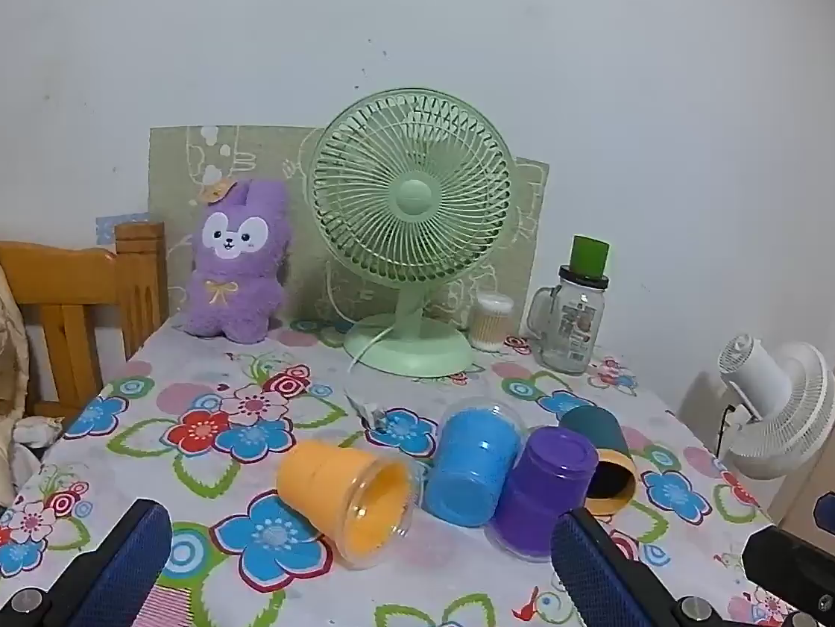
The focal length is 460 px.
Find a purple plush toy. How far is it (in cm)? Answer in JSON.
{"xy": [238, 266], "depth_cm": 55.9}
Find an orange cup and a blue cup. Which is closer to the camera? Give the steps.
Orange cup: pixel (346, 501), depth ≈ 26.0 cm
Blue cup: pixel (473, 467), depth ≈ 30.9 cm
Depths: 26.0 < 30.9
Answer: orange cup
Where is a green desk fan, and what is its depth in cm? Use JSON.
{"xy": [413, 225], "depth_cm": 43.6}
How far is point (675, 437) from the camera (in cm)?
45.6
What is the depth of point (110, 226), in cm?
61.6
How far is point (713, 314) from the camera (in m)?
0.717
